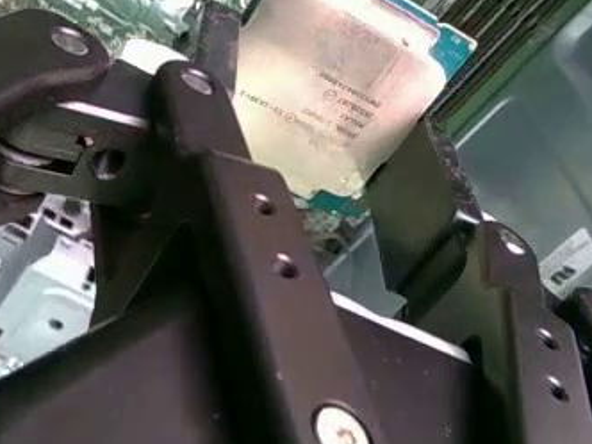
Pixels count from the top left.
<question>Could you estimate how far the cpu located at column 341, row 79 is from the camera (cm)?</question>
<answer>14 centimetres</answer>
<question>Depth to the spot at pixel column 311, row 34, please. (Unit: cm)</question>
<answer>14 centimetres</answer>
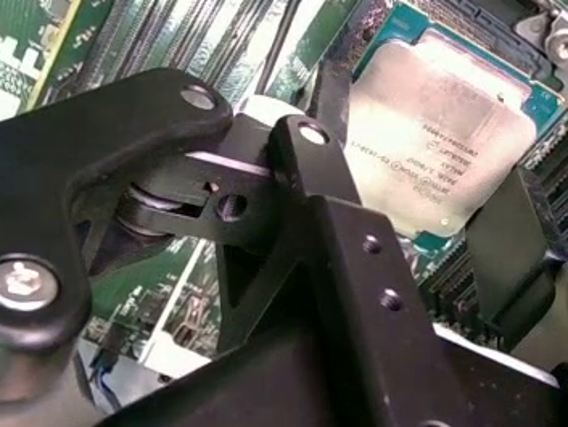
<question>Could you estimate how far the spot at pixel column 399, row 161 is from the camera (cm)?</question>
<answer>15 centimetres</answer>
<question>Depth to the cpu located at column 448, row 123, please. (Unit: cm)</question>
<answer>14 centimetres</answer>
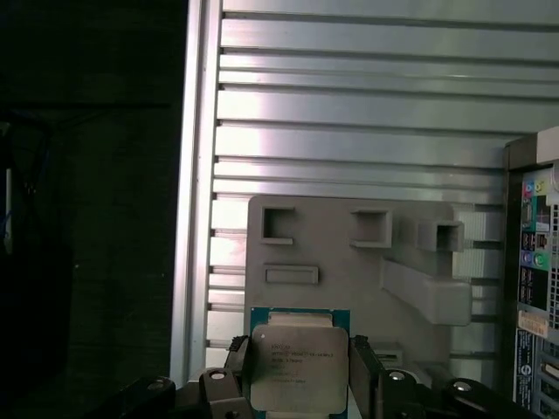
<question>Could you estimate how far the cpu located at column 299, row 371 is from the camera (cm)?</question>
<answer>15 centimetres</answer>
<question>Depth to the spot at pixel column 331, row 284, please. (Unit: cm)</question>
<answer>36 centimetres</answer>
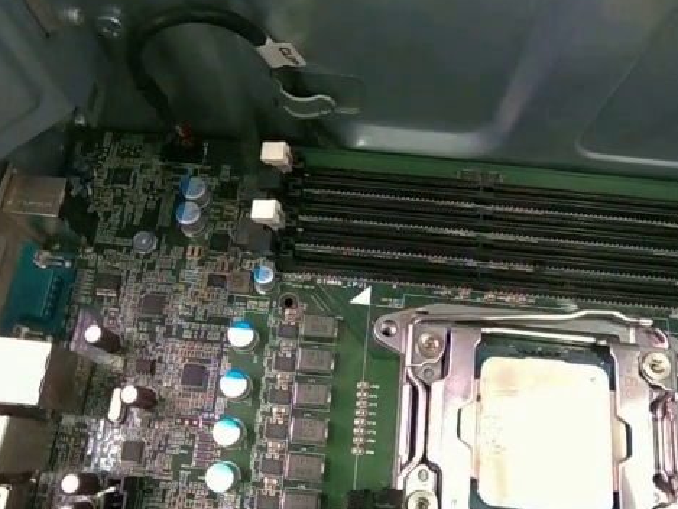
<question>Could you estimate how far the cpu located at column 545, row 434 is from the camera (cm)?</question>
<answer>17 centimetres</answer>
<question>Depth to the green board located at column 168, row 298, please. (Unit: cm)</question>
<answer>19 centimetres</answer>
